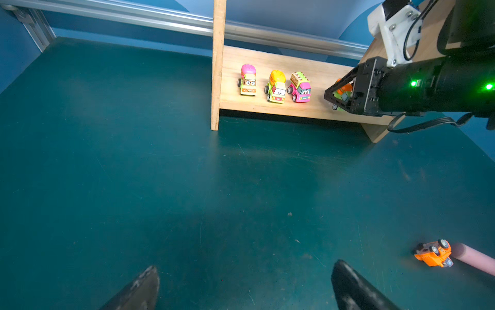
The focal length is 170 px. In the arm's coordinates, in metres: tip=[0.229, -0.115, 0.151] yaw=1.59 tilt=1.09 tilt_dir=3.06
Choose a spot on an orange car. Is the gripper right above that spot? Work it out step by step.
Orange car: pixel (434, 252)
Going straight down, the gripper lands at: (220, 289)
Error right in the picture ~ 0.317 m
Error up in the picture ~ 0.042 m
Picture right, in the arm's axes = (cos(yaw), sin(yaw)) = (cos(1.59), sin(1.59)) = (-0.019, 1.000)
Picture up, in the arm's axes = (-sin(yaw), cos(yaw)) = (-1.000, -0.019)
Move = error right * picture right + error up * picture up = 0.317 * (-0.019, 1.000) + 0.042 * (-1.000, -0.019) = (-0.048, 0.316) m
Goal = tip + move = (0.229, -0.115) + (-0.048, 0.316) = (0.181, 0.201) m
Length of the move = sqrt((-0.048)**2 + 0.316**2) = 0.320 m
Lined up (within 0.02 m)? 0.320 >= 0.02, so no
